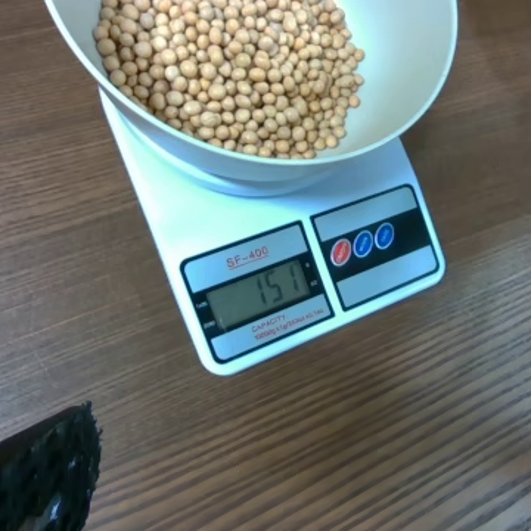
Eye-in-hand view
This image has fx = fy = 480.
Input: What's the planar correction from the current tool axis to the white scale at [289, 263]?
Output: Move 2.2 cm left and 4.0 cm down.
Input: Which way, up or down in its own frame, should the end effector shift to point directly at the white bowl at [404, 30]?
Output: Move the gripper up.
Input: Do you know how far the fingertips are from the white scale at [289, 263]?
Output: Distance is 16.8 cm.
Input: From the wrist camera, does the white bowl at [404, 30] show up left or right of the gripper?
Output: Right, as far as I can tell.
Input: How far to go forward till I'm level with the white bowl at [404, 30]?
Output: 19.6 cm or so.
